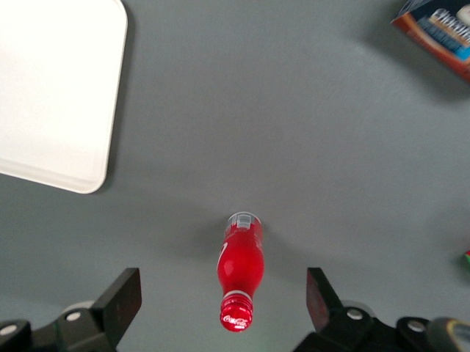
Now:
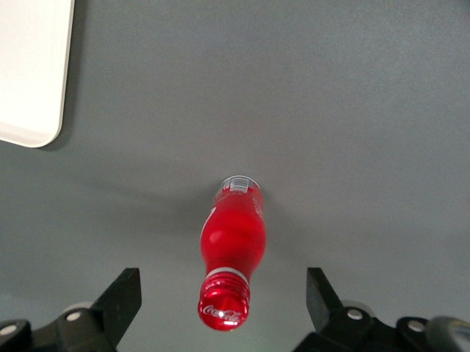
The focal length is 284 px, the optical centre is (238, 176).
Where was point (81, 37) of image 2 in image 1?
[122, 110]
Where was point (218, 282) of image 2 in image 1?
[232, 301]
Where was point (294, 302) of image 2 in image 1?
[289, 310]
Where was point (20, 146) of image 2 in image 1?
[74, 192]
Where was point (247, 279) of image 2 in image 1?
[251, 297]
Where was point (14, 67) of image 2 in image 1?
[71, 133]
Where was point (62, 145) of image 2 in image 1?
[105, 190]
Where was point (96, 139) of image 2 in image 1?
[132, 185]
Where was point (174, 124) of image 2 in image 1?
[192, 173]
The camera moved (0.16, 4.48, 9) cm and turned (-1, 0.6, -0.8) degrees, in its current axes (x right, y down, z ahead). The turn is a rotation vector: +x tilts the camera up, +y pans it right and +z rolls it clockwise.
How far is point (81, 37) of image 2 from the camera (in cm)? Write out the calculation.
Same point in image 1: (122, 110)
Lens distortion: small
Corrected for the turn = (122, 110) rotated by (1, -0.6, 0.8) degrees = (119, 103)
Disparity in y = 103 - 37 = 66 px
Pixels from centre = 103 - 176 = -73 px
Depth = (focal length * move down - pixels from centre * move ahead) / disparity = (284 * 4.48 - (-73) * 9) / 66 = (1272.32 - (-657)) / 66 = 1929.32 / 66 = 29.2 cm
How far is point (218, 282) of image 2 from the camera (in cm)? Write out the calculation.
Same point in image 1: (232, 301)
Lens distortion: small
Corrected for the turn = (232, 301) rotated by (1, -0.6, 0.8) degrees = (227, 295)
Disparity in y = 295 - 282 = 13 px
Pixels from centre = 295 - 176 = 119 px
Depth = (focal length * move down - pixels from centre * move ahead) / disparity = (284 * 4.48 - 119 * 9) / 13 = (1272.32 - 1071) / 13 = 201.32 / 13 = 15.5 cm
